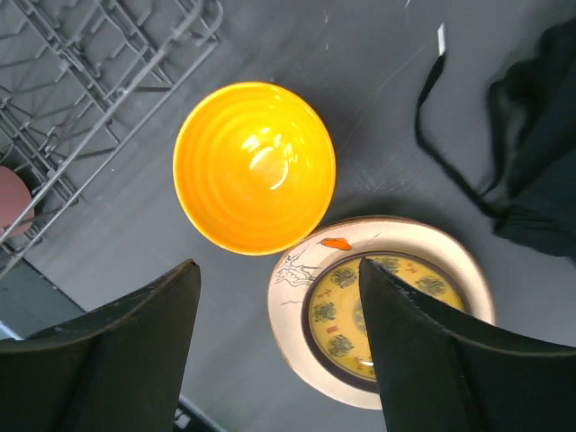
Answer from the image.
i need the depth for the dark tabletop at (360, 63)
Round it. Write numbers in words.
Twenty-nine centimetres.
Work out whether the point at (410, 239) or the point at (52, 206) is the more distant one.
The point at (52, 206).
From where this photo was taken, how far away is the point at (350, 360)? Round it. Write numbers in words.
Thirty-five centimetres.
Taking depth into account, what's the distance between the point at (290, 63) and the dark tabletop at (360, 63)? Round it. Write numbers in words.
Six centimetres.
